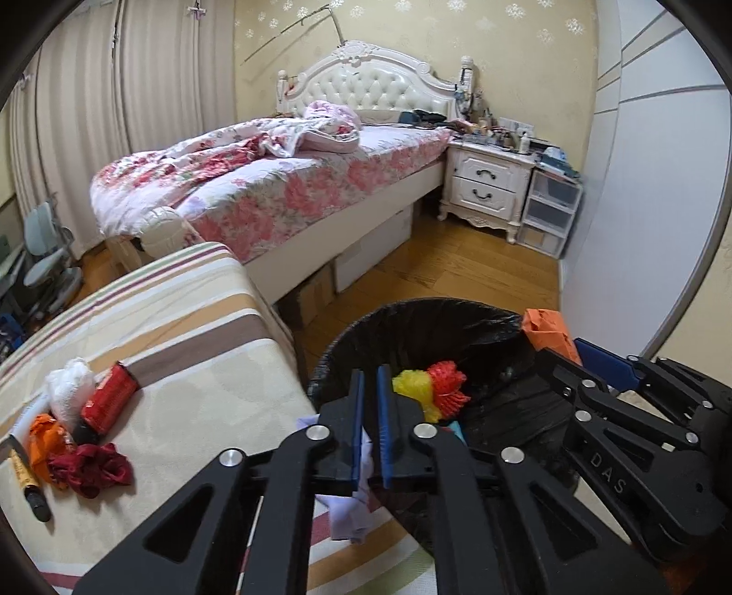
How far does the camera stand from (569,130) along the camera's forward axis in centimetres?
123.5

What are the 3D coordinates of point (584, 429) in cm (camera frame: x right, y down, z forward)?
(7.6, 4.3, 7.1)

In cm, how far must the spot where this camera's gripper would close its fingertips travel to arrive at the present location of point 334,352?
14.0

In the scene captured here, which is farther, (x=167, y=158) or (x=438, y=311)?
(x=167, y=158)

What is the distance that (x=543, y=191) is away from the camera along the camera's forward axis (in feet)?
4.379

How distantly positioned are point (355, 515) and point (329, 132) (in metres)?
0.934

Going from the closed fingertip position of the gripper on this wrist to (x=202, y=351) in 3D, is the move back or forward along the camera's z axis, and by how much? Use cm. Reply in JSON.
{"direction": "forward", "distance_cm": 4.3}

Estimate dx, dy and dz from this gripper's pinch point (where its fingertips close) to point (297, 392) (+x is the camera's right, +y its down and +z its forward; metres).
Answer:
(-0.043, 0.016, 0.028)

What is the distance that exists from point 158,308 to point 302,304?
75.6 centimetres

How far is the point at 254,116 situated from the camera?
2448 mm

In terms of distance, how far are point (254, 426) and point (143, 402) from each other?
0.088 metres

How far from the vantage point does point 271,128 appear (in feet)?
2.627

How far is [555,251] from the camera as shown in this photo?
4.817ft

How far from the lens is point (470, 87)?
137.4 cm

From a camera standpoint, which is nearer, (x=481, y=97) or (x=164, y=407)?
(x=164, y=407)

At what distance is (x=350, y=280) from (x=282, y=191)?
622 mm

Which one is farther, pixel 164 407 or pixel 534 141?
pixel 534 141

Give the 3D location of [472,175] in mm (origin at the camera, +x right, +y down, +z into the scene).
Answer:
(617, -792, 1470)

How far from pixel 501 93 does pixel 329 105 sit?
4.101ft

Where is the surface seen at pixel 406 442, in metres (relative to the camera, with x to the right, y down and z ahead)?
(0.011, 0.040, 0.077)

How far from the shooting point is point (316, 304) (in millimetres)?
1051

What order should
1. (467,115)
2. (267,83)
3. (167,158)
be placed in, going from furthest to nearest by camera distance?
1. (267,83)
2. (467,115)
3. (167,158)

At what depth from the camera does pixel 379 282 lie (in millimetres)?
1270

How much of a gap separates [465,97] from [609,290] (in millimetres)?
1623

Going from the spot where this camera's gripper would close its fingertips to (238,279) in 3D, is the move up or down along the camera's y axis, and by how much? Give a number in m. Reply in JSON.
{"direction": "up", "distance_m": 0.061}

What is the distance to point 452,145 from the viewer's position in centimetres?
140.6

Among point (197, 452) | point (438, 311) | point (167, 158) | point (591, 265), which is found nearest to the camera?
point (197, 452)
